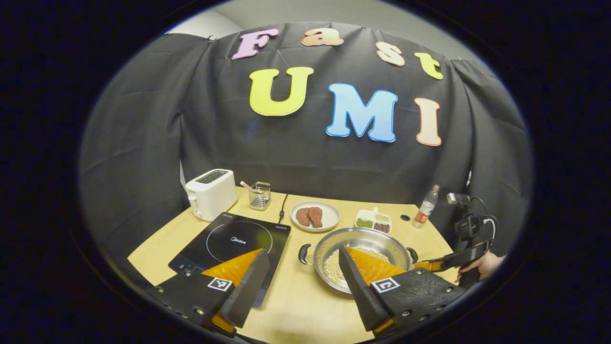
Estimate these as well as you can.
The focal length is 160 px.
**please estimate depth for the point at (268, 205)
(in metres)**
0.704 m

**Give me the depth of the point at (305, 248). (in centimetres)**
36.7 cm

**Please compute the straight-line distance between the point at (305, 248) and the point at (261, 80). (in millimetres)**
867 mm

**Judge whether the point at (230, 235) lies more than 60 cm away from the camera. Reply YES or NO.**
NO

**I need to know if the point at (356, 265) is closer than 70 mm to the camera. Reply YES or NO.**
NO

